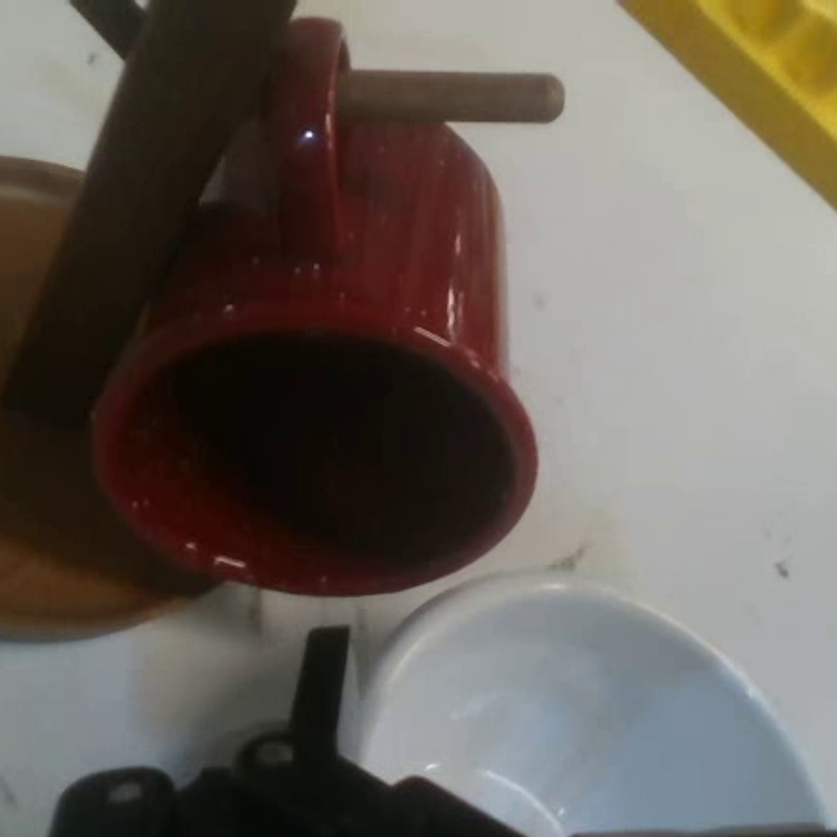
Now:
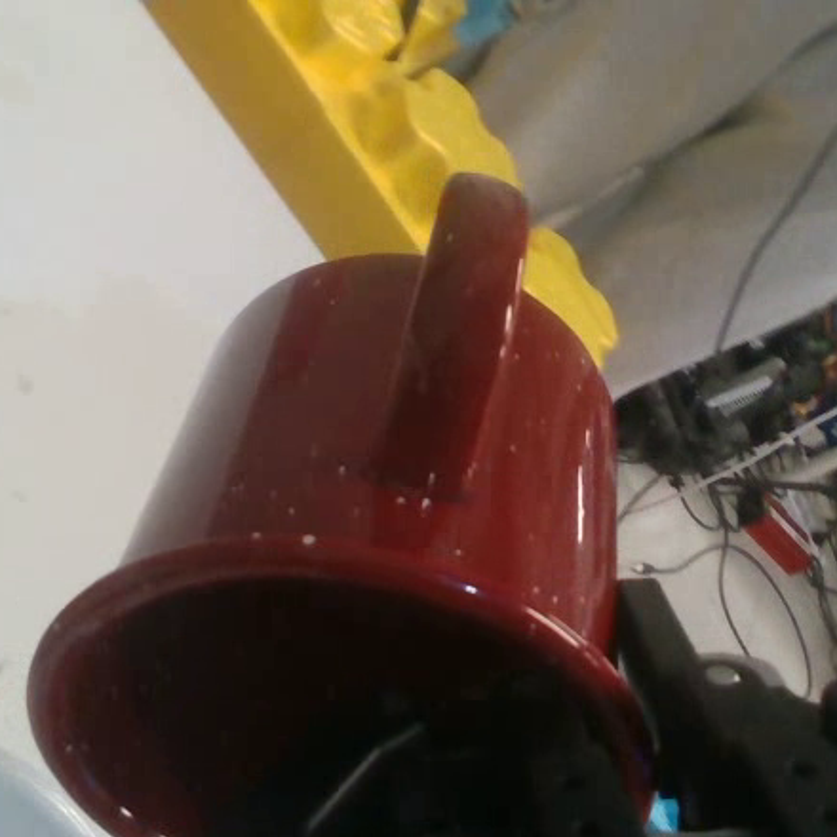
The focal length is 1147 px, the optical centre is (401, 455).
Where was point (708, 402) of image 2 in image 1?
out of view
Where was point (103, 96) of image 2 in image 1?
[537, 27]
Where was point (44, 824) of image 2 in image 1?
[699, 665]
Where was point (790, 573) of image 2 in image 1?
out of view
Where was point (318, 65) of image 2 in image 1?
out of view
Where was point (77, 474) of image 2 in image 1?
[597, 376]
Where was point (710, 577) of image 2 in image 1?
out of view
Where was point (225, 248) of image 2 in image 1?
[671, 148]
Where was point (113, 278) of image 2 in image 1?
[584, 194]
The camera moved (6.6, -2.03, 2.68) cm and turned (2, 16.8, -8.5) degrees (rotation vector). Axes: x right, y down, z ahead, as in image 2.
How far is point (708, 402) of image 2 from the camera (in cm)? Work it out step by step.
In image 1: out of view, so can't triangulate
Depth ~ 208.9 cm
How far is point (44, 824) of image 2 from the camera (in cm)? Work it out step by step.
In image 1: (699, 665)
Lens distortion: small
Without the rotation = (699, 665) rotated by (-2, -16.8, 8.5) degrees = (322, 717)
Shift in x = 322 - 44 = 278 px
Pixels from centre = 322 - 401 = -79 px
Depth = (focal length * move right - pixels from centre * move ahead) / shift = (1147 * 6.6 - (-79) * 2.68) / 278 = (7570.2 - (-211.72)) / 278 = 7781.92 / 278 = 28.0 cm
